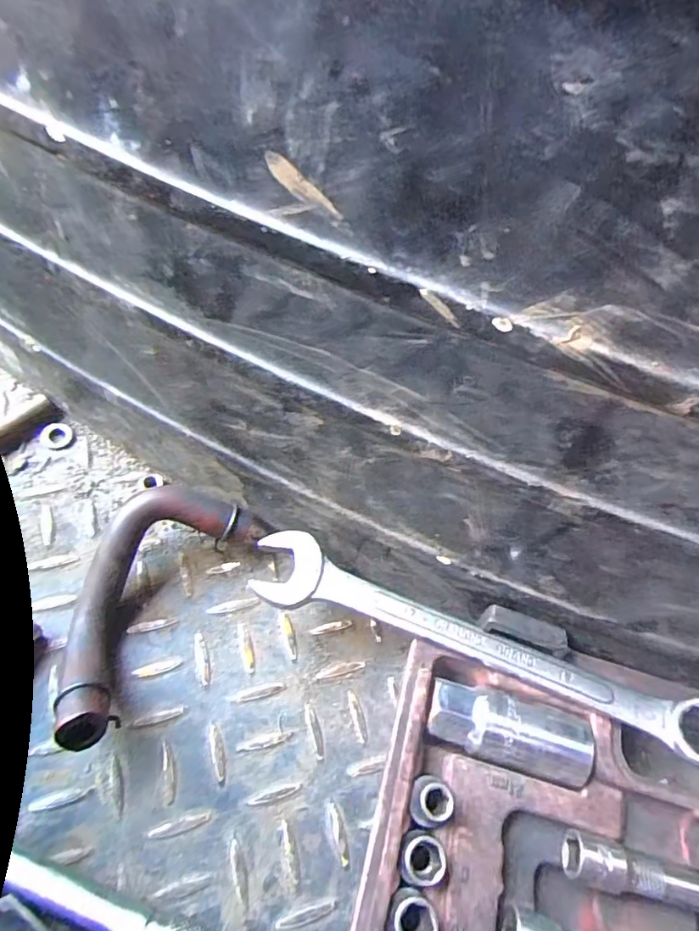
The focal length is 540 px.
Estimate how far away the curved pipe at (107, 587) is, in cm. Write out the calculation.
Edges: (247, 509), (57, 744)
True size ≈ 13.1 cm
Apparent size = √((247 - 57)² + (744 - 509)²) = 302 px
Distance = focal length · true size / apparent size = 540 · 13.1 / 302 = 23.4 cm
